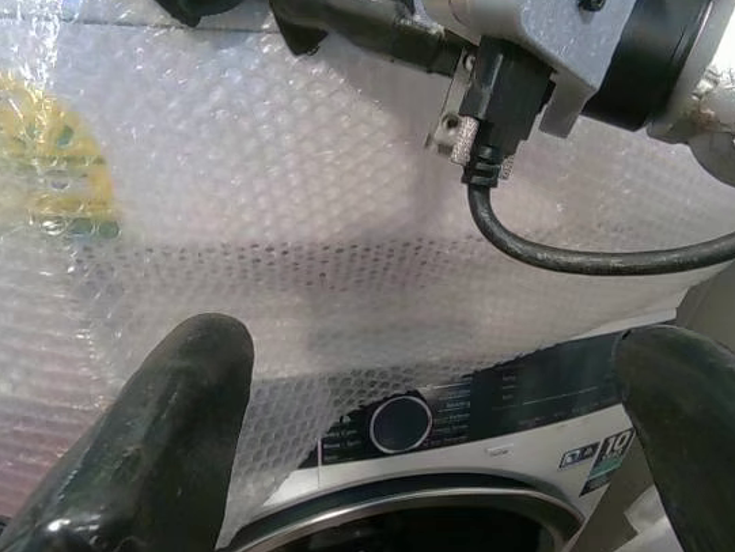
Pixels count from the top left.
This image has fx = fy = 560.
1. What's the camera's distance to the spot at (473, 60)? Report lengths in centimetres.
13.4
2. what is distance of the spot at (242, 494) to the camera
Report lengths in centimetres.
37.2
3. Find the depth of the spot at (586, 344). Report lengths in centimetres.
43.9
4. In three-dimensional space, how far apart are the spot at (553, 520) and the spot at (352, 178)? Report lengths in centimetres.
42.8
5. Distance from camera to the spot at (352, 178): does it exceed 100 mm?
Yep.
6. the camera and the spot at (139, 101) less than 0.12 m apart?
Nope.
